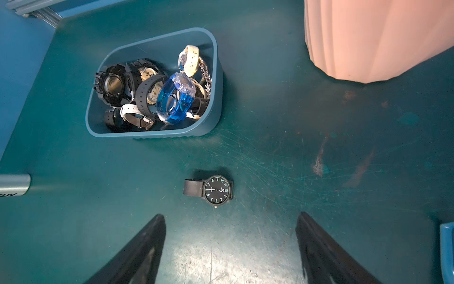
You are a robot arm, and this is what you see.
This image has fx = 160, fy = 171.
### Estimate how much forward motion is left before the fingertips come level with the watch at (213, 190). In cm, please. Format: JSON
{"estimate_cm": 11.2}

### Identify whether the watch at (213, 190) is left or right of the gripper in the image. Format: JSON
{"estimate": "left"}

